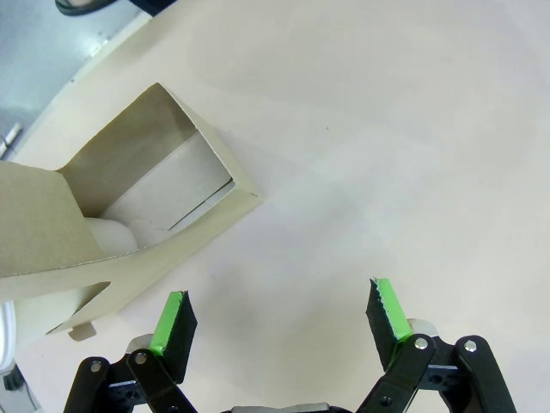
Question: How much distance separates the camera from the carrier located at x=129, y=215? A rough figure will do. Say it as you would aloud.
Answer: two hundred sixty millimetres

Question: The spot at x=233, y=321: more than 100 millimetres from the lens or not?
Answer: yes

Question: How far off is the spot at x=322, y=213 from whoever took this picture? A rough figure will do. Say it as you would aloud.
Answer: two hundred thirty-nine millimetres

